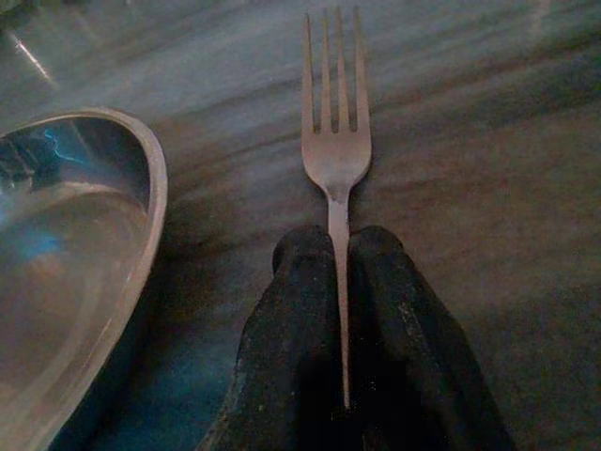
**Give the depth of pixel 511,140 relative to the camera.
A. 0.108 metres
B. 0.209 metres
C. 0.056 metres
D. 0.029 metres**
A

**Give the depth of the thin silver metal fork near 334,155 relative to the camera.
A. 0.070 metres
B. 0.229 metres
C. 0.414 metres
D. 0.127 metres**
D

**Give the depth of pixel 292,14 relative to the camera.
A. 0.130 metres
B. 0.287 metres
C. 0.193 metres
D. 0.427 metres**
C

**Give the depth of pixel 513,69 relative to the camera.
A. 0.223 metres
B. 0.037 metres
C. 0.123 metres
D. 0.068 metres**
C

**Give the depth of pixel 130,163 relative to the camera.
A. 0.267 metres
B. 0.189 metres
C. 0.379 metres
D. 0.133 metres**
D

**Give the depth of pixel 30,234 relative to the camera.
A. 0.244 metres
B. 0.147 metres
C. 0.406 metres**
B

